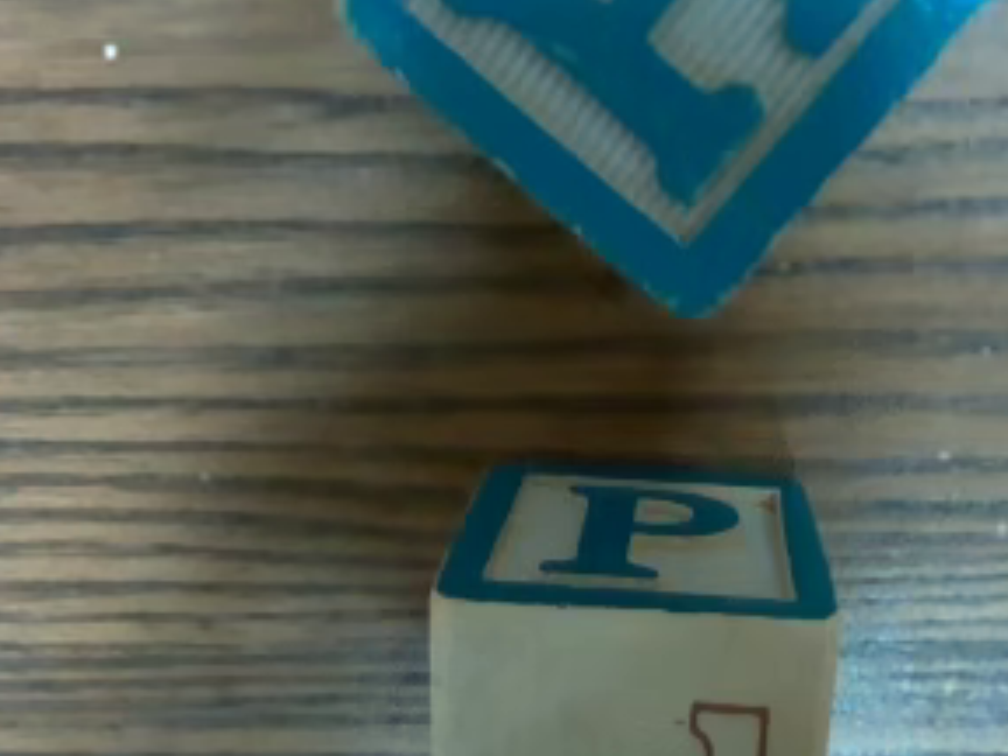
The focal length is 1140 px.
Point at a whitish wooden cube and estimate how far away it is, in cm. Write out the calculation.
Position in the image: (635, 624)
Opposite edges: (433, 692), (828, 719)
Size in pixels = sqrt((828 - 433)^2 + (719 - 692)^2) = 396 px
Actual size: about 2.9 cm
Distance from the camera = focal length * actual size / size in pixels = 1140 * 2.9 / 396 = 8.3 cm
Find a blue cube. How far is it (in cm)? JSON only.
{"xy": [666, 26], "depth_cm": 6.6}
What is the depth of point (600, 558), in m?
0.089
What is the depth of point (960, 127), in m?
0.095
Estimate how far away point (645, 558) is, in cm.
8.9
